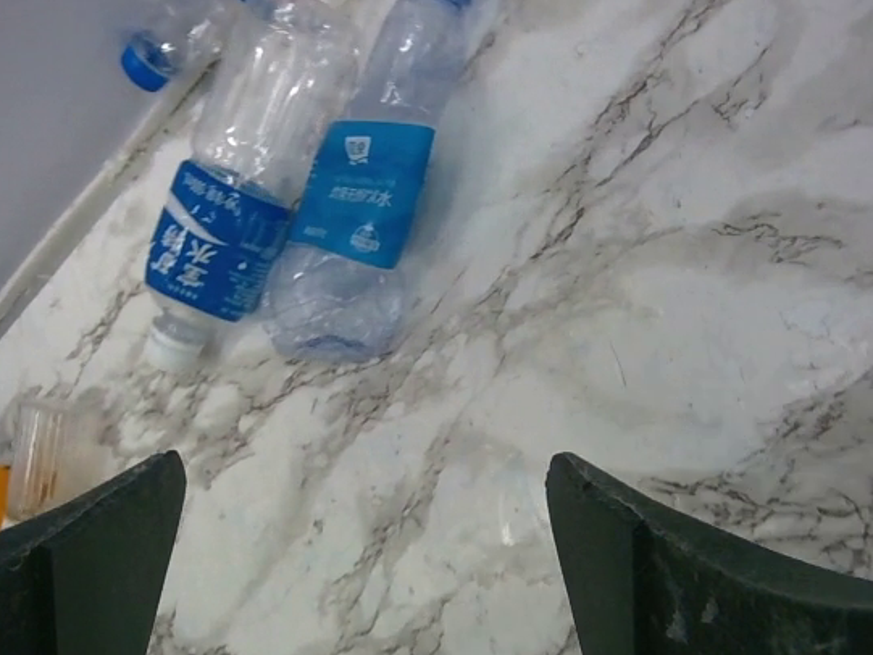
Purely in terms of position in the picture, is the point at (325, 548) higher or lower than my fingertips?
Lower
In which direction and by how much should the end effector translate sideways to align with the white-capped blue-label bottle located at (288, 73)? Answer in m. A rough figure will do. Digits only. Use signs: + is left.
+0.04
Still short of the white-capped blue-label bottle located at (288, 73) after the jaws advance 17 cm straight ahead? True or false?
True
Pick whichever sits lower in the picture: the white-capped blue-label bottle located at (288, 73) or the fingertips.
The fingertips
